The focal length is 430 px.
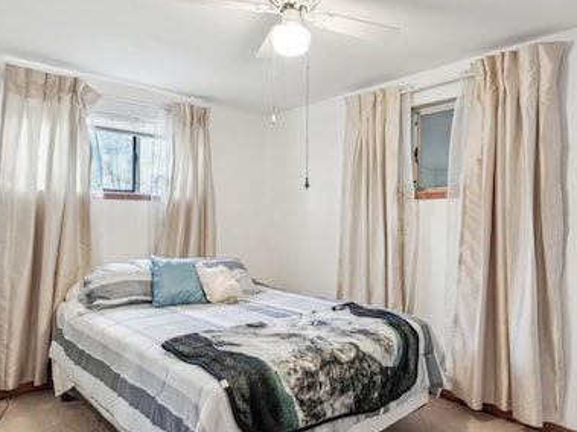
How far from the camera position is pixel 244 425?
1.63m

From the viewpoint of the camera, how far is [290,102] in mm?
4180

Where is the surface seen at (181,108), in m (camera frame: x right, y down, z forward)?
(-0.95, -0.96, 3.80)

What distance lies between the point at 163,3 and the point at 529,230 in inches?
96.8

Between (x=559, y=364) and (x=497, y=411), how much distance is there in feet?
1.80

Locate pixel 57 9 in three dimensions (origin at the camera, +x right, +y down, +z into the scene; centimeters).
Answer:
(-125, -112, 230)

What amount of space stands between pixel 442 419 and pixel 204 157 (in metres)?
2.80

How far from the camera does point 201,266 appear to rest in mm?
3268

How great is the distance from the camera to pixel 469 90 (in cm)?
298

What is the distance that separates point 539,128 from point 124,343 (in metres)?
2.67

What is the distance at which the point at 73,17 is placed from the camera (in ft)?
7.83

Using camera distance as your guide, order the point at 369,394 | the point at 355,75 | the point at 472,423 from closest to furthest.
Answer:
the point at 369,394, the point at 472,423, the point at 355,75

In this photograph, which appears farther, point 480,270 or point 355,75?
point 355,75

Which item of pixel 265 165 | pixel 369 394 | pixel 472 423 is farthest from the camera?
pixel 265 165

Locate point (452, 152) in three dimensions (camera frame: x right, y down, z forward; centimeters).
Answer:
(117, -45, 306)

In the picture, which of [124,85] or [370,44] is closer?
[370,44]

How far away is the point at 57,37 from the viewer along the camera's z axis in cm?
265

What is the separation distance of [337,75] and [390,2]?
1180mm

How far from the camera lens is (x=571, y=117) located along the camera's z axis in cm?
256

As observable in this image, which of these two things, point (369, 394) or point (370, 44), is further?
point (370, 44)

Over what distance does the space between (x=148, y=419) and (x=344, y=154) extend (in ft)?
8.49

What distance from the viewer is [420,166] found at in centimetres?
339

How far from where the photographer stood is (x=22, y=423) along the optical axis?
2627 mm
